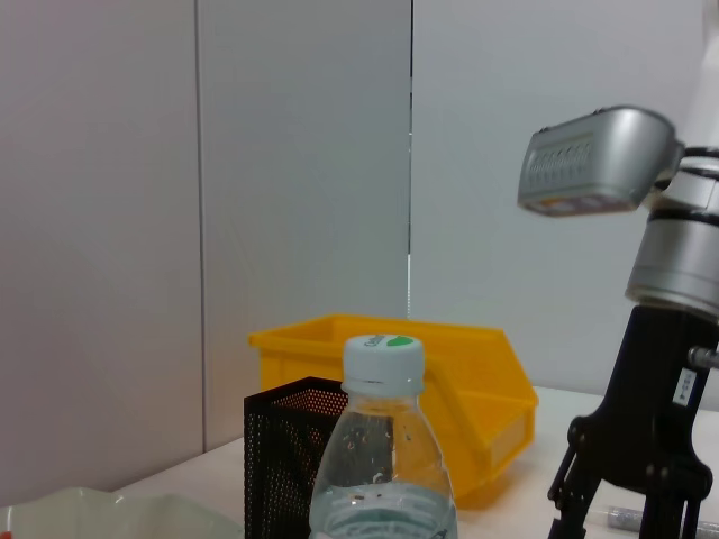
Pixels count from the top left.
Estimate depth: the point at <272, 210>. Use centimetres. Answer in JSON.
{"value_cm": 70.6}

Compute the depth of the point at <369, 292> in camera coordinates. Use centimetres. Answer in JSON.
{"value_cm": 87.3}

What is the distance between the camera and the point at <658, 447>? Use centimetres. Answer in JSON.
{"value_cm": 32.3}

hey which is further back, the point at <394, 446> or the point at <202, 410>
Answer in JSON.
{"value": "point at <202, 410>"}

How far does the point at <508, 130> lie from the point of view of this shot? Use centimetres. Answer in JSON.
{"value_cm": 87.5}

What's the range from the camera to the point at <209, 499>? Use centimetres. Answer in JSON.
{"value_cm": 54.5}

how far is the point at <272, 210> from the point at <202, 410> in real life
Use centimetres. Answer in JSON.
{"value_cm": 21.2}

